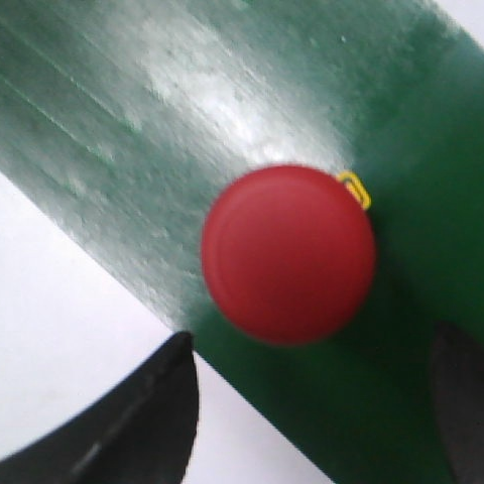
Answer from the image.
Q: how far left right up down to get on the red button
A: Approximately 0.8 centimeters left and 2.6 centimeters up.
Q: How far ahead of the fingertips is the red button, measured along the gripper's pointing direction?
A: About 1.6 centimeters along the axis.
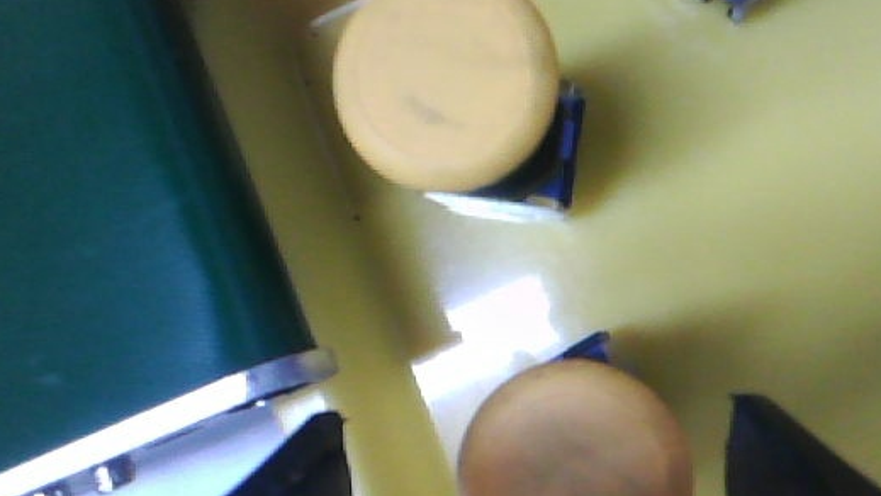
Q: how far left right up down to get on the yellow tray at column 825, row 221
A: Approximately 6.9 centimeters right and 0.3 centimeters up.
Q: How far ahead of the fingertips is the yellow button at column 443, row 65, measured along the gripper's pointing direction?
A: About 4.3 centimeters along the axis.
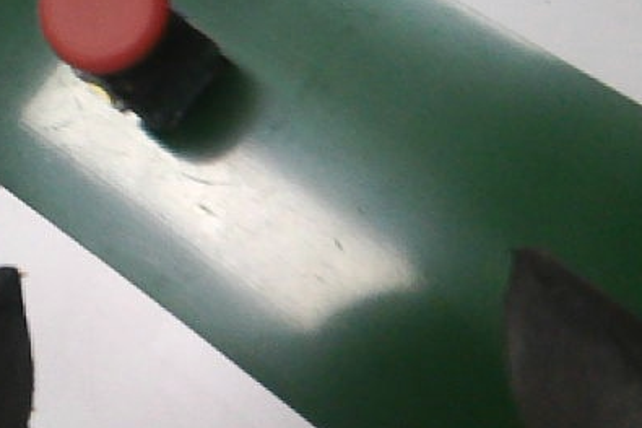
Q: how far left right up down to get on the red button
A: Approximately 4.8 centimeters left and 1.5 centimeters up.
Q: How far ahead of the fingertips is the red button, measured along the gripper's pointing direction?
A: About 12.1 centimeters along the axis.
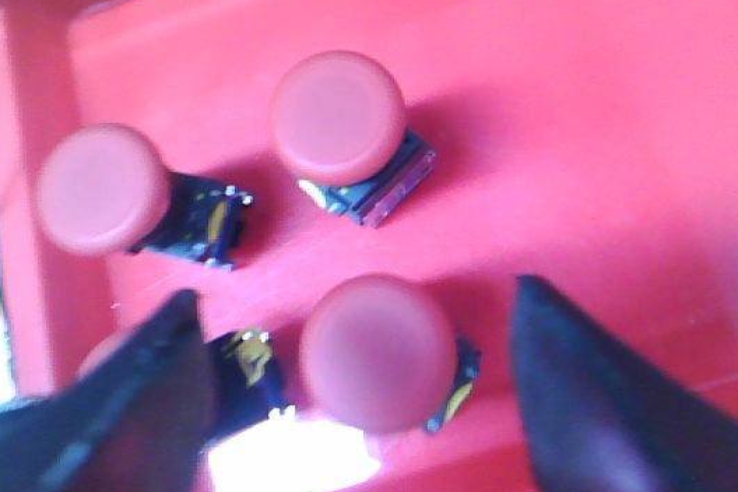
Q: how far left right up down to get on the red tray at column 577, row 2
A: Approximately 8.1 centimeters right and 3.0 centimeters up.
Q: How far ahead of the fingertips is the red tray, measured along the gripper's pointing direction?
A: About 16.8 centimeters along the axis.
